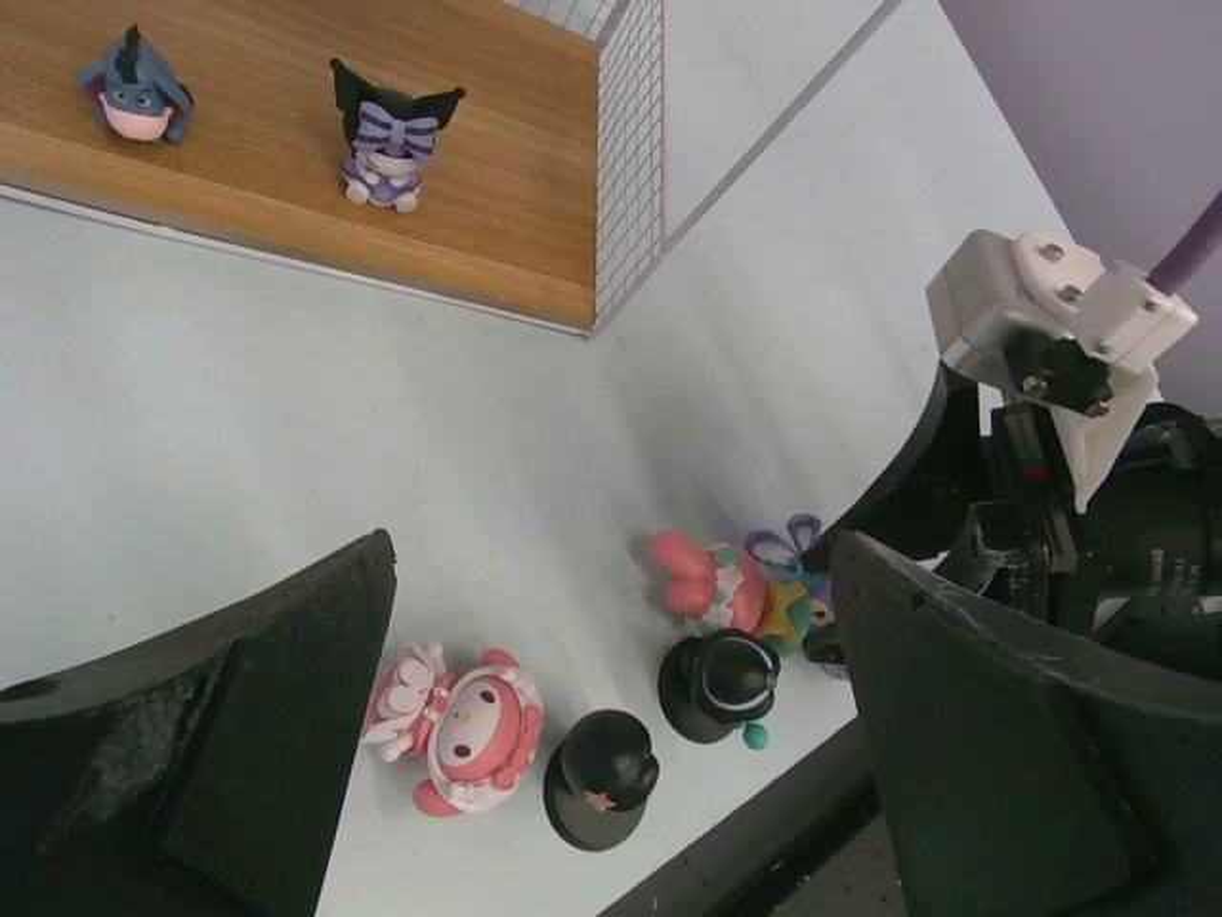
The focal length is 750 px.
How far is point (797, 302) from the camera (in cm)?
45.4
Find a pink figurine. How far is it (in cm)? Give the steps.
Pixel: (472, 725)
Edges: (400, 659), (514, 787)
Size in pixels = sqrt((514 - 400)**2 + (787 - 659)**2) = 171 px
True size ~ 5.9 cm
Depth = focal length * true size / size in pixels = 750 * 5.9 / 171 = 25.9 cm
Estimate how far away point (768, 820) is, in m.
0.339
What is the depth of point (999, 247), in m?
0.207
